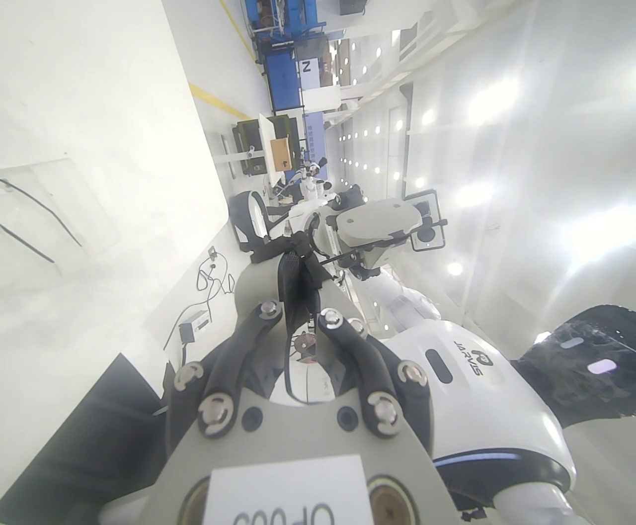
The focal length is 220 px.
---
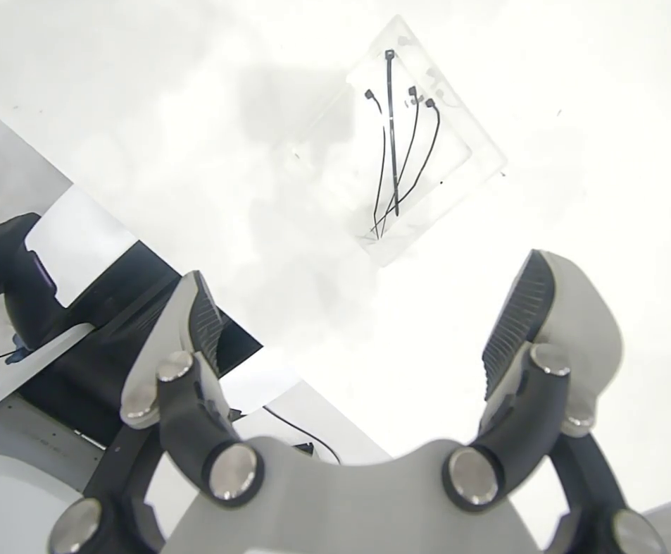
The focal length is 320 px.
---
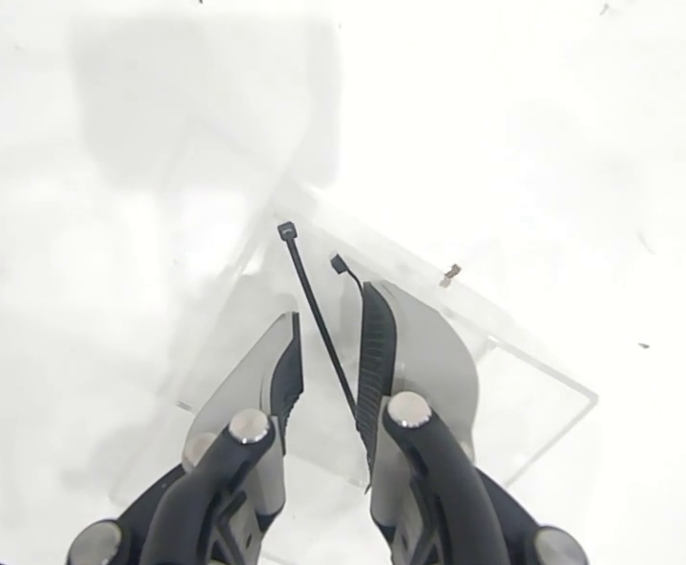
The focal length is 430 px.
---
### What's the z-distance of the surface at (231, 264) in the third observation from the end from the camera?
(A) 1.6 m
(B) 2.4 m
B

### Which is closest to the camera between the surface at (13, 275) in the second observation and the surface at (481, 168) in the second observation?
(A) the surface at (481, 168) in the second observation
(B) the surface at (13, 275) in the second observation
A

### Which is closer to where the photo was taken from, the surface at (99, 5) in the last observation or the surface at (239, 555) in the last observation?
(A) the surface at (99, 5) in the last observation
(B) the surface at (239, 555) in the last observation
B

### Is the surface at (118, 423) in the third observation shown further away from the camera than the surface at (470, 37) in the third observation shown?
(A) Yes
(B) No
A

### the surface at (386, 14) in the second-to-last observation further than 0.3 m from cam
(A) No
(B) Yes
A

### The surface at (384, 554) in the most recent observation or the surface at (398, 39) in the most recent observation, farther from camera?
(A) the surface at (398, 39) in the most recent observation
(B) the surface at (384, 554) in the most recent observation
B

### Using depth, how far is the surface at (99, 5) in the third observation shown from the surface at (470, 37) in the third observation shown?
0.1 m

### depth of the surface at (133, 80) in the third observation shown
0.1 m

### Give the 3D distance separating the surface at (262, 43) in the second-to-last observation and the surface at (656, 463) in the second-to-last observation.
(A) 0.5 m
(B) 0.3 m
A

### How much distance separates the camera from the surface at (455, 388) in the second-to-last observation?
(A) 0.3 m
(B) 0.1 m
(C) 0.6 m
A

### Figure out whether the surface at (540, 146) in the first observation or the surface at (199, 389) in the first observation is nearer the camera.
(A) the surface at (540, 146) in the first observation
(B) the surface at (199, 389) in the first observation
B

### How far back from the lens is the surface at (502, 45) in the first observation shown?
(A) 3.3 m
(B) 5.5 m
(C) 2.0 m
A

